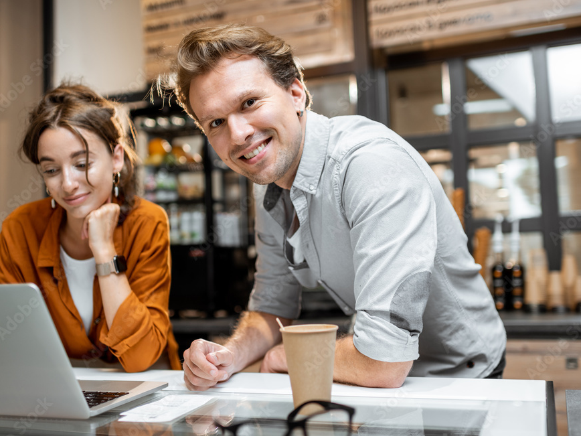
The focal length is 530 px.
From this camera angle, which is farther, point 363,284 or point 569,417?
point 363,284

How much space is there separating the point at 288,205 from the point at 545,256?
6.03 feet

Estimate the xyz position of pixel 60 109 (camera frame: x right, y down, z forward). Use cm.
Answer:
(-60, -28, 139)

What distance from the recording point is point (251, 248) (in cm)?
297

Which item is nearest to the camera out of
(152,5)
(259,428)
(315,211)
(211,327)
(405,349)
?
(259,428)

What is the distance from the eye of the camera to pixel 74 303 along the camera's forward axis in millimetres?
1385

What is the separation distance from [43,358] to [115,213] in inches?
28.7

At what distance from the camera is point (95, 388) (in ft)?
3.18

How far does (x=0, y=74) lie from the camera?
9.71 ft

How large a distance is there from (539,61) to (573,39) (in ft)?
0.58

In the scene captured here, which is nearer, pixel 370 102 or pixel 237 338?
pixel 237 338

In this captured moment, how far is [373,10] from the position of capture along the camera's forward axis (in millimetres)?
2737

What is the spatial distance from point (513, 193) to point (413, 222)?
203cm

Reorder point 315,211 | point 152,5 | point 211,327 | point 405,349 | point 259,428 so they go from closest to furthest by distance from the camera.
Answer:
point 259,428
point 405,349
point 315,211
point 211,327
point 152,5

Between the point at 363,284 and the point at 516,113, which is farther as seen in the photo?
the point at 516,113

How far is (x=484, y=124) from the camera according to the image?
9.33ft

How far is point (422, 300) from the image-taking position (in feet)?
3.18

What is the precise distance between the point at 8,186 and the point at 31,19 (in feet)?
3.26

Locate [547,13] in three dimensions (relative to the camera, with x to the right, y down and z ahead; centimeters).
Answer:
(118, -94, 244)

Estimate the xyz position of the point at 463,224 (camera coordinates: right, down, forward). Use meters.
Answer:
(0.88, 0.03, 2.70)

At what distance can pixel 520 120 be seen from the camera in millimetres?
2769

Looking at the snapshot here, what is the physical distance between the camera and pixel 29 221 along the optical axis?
1477 mm

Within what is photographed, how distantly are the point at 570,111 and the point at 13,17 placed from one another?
10.0 feet
